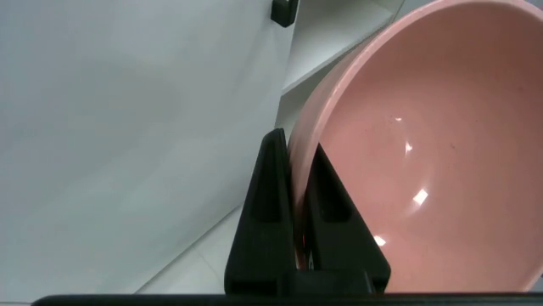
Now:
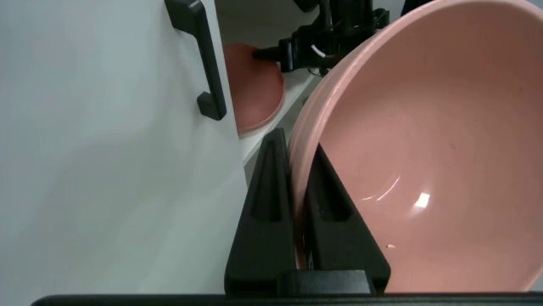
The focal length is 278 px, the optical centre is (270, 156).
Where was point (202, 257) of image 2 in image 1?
[223, 163]
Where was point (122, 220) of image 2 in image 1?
[185, 85]
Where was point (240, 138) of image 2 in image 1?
[283, 70]
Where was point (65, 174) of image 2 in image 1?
[165, 16]
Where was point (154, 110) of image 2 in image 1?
out of view
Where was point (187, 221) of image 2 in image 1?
[226, 119]
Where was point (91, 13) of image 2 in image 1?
out of view
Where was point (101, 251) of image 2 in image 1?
[163, 104]
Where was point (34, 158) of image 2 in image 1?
out of view
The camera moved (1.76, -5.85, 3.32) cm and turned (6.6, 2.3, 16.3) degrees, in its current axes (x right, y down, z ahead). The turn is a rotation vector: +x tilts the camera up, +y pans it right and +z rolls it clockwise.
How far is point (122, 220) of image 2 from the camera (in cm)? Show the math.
Same point in image 1: (185, 85)
Lens distortion: small
Corrected for the turn = (185, 85) rotated by (-6.6, -2.3, -16.3) degrees = (162, 145)
Shift in y = 145 - 220 = -75 px
Pixels from centre = 145 - 156 = -11 px
Depth = (focal length · move down - pixels from centre · move ahead) / shift = (278 · (-5.85) - (-11) · 3.32) / (-75) = (-1626.3 - (-36.52)) / (-75) = -1589.78 / (-75) = 21.2 cm
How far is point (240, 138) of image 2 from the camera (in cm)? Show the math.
Same point in image 1: (283, 70)
Lens distortion: small
Corrected for the turn = (283, 70) rotated by (-6.6, -2.3, -16.3) degrees = (252, 105)
Shift in y = 105 - 138 = -33 px
Pixels from centre = 105 - 156 = -51 px
Depth = (focal length · move down - pixels from centre · move ahead) / shift = (278 · (-5.85) - (-51) · 3.32) / (-33) = (-1626.3 - (-169.32)) / (-33) = -1456.98 / (-33) = 44.2 cm
